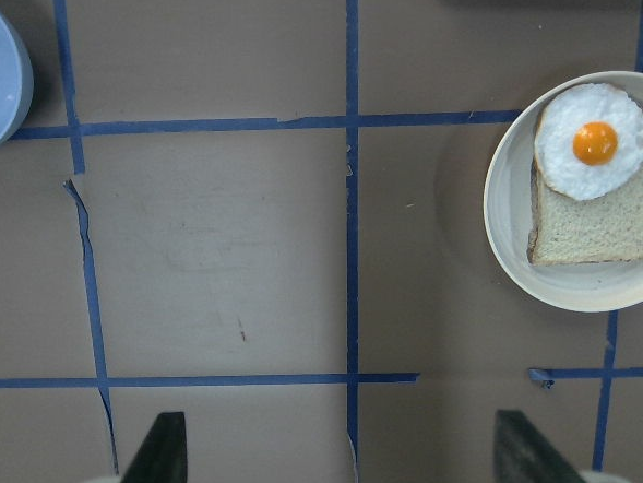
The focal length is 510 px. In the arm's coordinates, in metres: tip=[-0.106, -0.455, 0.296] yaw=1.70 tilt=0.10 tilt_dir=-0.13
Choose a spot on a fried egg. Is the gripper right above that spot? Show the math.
Fried egg: pixel (588, 142)
Spot straight below the gripper: (318, 237)
Gap right in the picture ≈ 0.215 m
Gap up in the picture ≈ 0.083 m
Picture right, in the arm's axes = (cos(yaw), sin(yaw)) = (cos(1.70), sin(1.70)) = (-0.129, 0.992)
Picture up, in the arm's axes = (-sin(yaw), cos(yaw)) = (-0.992, -0.129)
Move = gap right * picture right + gap up * picture up = 0.215 * (-0.129, 0.992) + 0.083 * (-0.992, -0.129) = (-0.110, 0.203) m
New position = tip + move = (-0.106, -0.455) + (-0.110, 0.203) = (-0.216, -0.252) m
Length of the move = sqrt((-0.110)^2 + 0.203^2) = 0.231 m
Lined up (within 0.02 m)? 0.231 >= 0.02, so no
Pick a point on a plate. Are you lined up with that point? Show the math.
Plate: pixel (603, 286)
Spot straight below the gripper: (318, 237)
Gap right in the picture ≈ 0.256 m
Gap up in the picture ≈ -0.045 m
Picture right, in the arm's axes = (cos(yaw), sin(yaw)) = (cos(1.70), sin(1.70)) = (-0.129, 0.992)
Picture up, in the arm's axes = (-sin(yaw), cos(yaw)) = (-0.992, -0.129)
Move = gap right * picture right + gap up * picture up = 0.256 * (-0.129, 0.992) + (-0.045) * (-0.992, -0.129) = (0.012, 0.260) m
New position = tip + move = (-0.106, -0.455) + (0.012, 0.260) = (-0.094, -0.195) m
Length of the move = sqrt(0.012^2 + 0.260^2) = 0.260 m
Lined up (within 0.02 m)? 0.260 >= 0.02, so no
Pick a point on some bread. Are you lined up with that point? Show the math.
Bread: pixel (597, 230)
Spot straight below the gripper: (318, 237)
Gap right in the picture ≈ 0.240 m
Gap up in the picture ≈ 0.008 m
Picture right, in the arm's axes = (cos(yaw), sin(yaw)) = (cos(1.70), sin(1.70)) = (-0.129, 0.992)
Picture up, in the arm's axes = (-sin(yaw), cos(yaw)) = (-0.992, -0.129)
Move = gap right * picture right + gap up * picture up = 0.240 * (-0.129, 0.992) + 0.008 * (-0.992, -0.129) = (-0.039, 0.237) m
New position = tip + move = (-0.106, -0.455) + (-0.039, 0.237) = (-0.145, -0.218) m
Length of the move = sqrt((-0.039)^2 + 0.237^2) = 0.240 m
Lined up (within 0.02 m)? 0.240 >= 0.02, so no
